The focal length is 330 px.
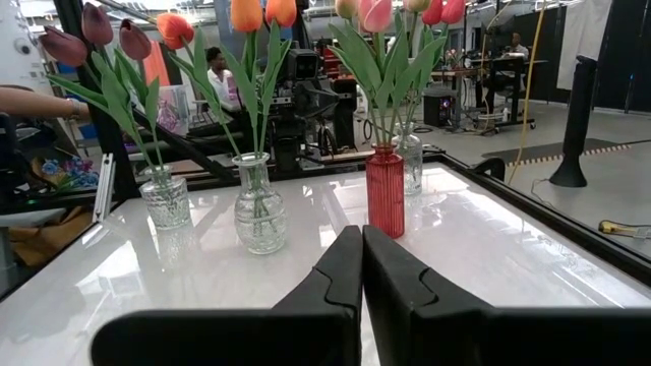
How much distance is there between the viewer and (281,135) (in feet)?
2.399

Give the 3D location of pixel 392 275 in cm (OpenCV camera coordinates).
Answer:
(1.3, 2.0, 7.1)

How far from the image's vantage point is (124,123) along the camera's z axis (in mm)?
483

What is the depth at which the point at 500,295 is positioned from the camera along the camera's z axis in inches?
13.32

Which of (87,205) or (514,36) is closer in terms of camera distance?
(87,205)

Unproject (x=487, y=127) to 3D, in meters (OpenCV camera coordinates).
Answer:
(2.163, -0.792, 4.522)

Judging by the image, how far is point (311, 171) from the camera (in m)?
0.780

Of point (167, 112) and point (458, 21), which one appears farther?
point (167, 112)

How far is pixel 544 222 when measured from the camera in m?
0.465

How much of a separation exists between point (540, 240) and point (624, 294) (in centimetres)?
11.1

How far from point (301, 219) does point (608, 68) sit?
5924 mm

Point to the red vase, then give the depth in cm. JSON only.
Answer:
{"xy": [385, 191], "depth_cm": 44.7}

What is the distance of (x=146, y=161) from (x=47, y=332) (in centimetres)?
26.8

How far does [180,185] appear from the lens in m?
0.571

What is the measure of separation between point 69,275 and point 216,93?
331mm

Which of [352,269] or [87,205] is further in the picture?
[87,205]

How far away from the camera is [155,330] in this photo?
3.5 centimetres

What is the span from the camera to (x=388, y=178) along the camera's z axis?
440 mm

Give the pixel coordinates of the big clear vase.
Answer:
(258, 203)
